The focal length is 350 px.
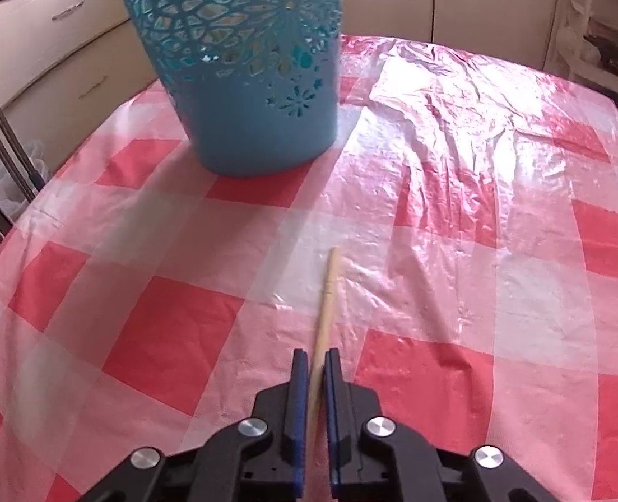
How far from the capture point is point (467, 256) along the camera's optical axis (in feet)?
0.493

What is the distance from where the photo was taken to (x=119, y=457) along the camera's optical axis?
106 millimetres

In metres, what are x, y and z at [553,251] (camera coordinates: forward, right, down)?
(0.146, 0.127, -0.002)

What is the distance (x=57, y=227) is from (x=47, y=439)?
148 millimetres

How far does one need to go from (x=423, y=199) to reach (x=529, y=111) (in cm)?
16.0

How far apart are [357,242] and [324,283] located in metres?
0.027

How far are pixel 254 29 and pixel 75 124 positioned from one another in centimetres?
123.4

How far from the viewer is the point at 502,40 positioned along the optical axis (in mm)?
777

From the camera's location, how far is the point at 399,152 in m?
0.202

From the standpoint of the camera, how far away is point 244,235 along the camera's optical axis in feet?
0.566

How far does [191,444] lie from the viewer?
0.359 ft

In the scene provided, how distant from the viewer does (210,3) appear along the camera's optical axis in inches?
4.35

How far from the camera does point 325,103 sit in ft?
0.601

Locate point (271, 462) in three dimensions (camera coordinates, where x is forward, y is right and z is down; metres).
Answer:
(0.066, -0.009, 0.047)

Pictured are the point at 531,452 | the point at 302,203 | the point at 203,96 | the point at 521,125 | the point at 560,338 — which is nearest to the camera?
the point at 531,452

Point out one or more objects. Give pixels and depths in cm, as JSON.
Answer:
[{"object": "table", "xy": [514, 292], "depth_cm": 13.5}, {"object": "basket", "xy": [240, 42], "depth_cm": 13.0}]

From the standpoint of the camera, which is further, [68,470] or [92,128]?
[92,128]

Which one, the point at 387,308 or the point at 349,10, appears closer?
the point at 387,308
